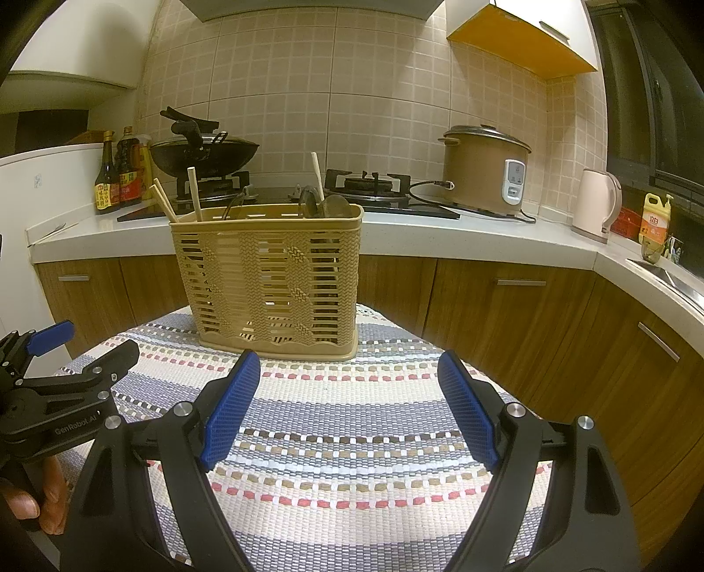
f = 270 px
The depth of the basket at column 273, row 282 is 23.0 cm.
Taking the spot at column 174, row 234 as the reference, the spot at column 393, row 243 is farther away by 17.9 cm.
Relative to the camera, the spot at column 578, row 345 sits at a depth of 53.0 cm.
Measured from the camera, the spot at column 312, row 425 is 19.7 cm away.
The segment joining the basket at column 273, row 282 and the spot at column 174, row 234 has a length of 11.2 cm.
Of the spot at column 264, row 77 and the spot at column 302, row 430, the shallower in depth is the spot at column 302, row 430.
